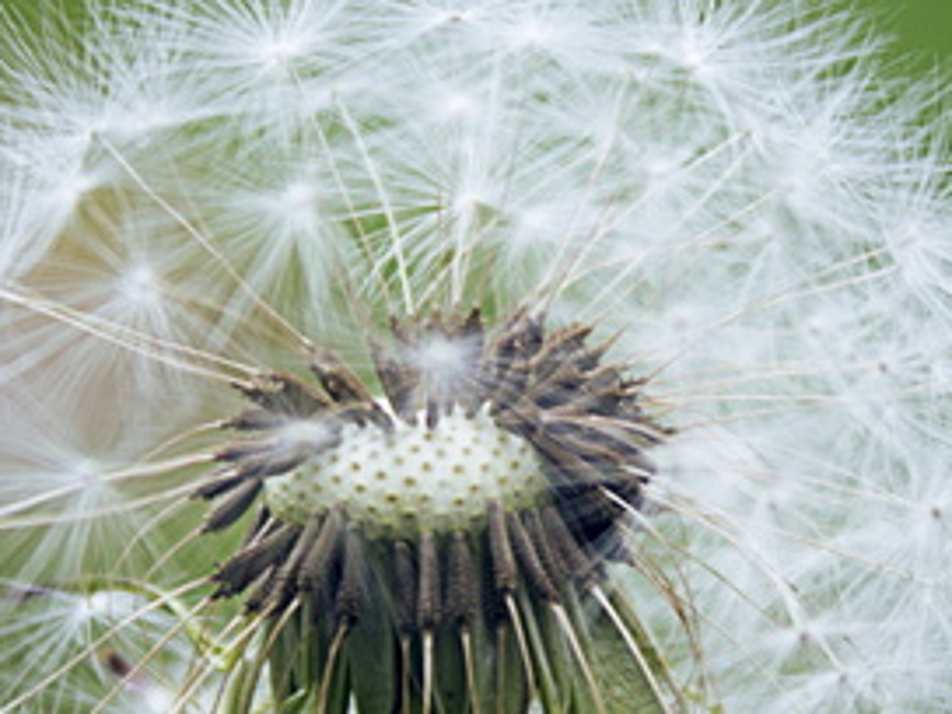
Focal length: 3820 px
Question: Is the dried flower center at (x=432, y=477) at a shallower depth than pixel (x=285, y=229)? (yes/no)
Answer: yes

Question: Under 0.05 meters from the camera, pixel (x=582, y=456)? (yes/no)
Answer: no

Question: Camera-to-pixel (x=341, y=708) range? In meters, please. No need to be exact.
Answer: 0.12

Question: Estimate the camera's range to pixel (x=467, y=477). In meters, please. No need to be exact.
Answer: 0.12

